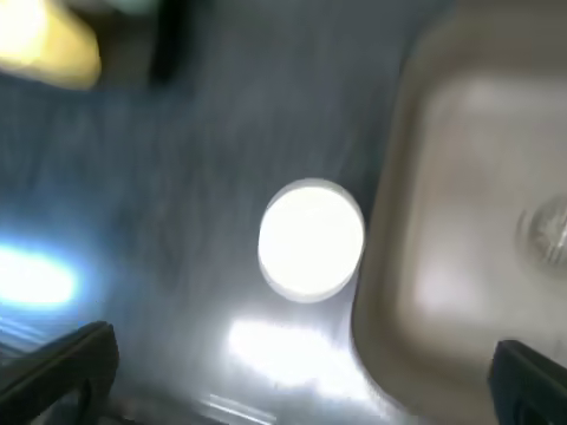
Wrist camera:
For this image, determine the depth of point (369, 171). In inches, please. Close to 13.8in.
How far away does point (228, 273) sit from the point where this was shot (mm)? Close to 388mm.
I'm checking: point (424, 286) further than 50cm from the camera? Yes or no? No
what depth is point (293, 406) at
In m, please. Roughly 0.354m.
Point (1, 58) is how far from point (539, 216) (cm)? Straight line: 53.3cm.
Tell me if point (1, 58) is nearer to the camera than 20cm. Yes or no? No
